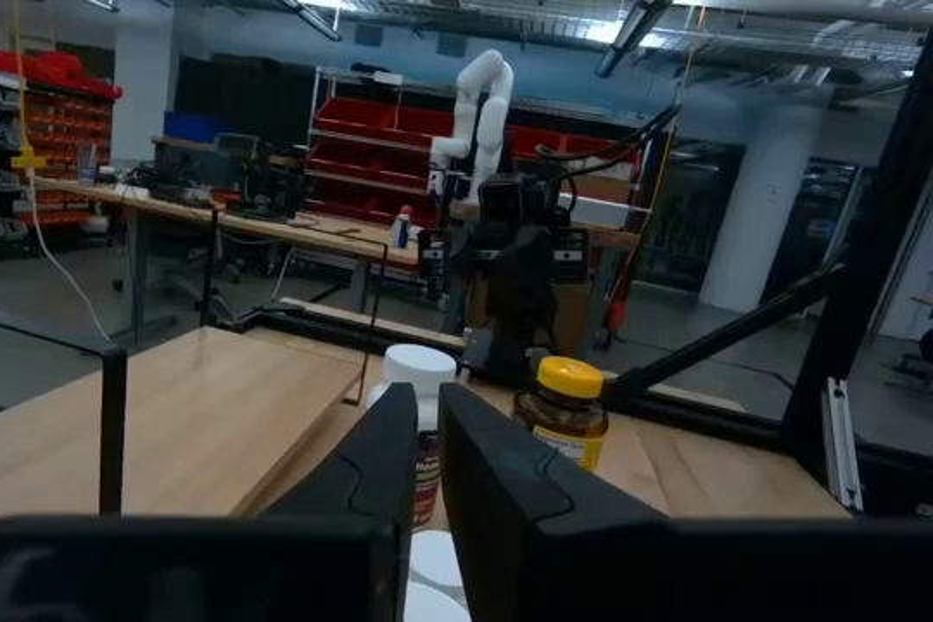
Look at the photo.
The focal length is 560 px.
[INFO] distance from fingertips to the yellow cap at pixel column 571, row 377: 32.7 cm.
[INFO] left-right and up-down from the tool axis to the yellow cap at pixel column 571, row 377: Right by 12.6 cm; down by 12.6 cm.
